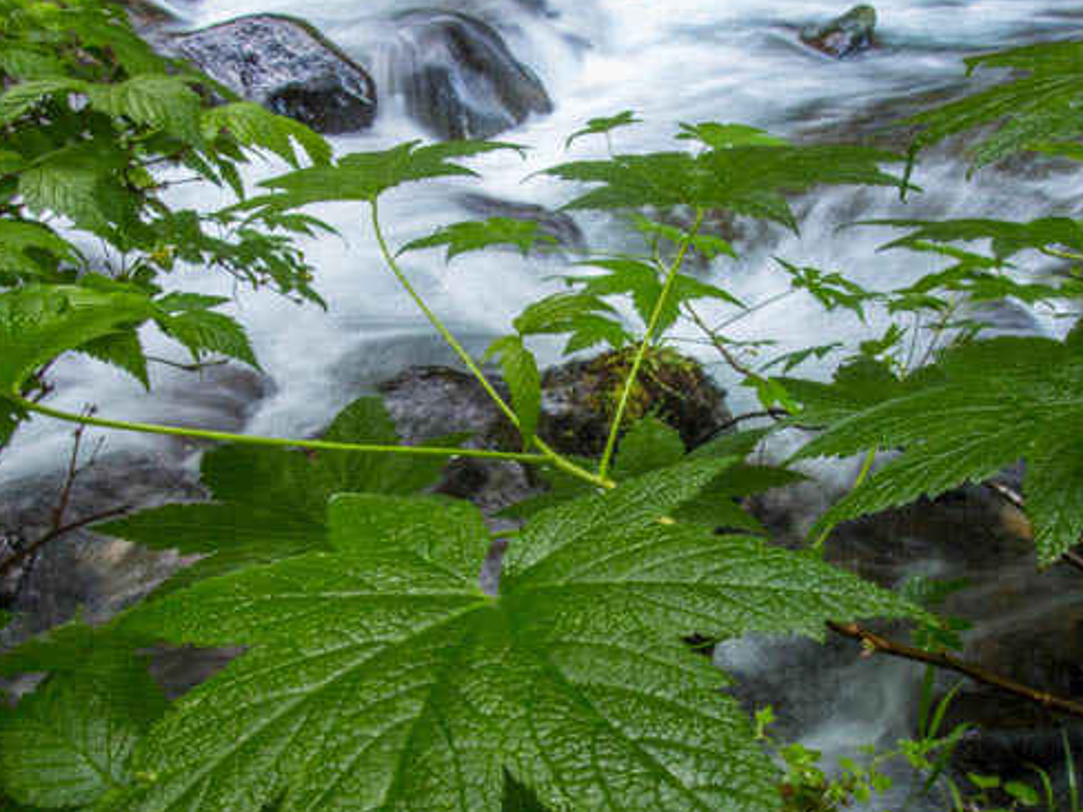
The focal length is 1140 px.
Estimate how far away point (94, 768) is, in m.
0.967
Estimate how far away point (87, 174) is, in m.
1.211
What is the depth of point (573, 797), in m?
0.712
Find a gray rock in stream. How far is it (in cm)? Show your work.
Pixel: (285, 69)
Edges: (174, 36), (376, 105)
Size in the image = √((376 - 174)² + (105 - 36)²) = 213 px
Real size ≈ 70.0 cm
Distance = focal length × real size / size in the image = 1140 × 70.0 / 213 = 374.6 cm
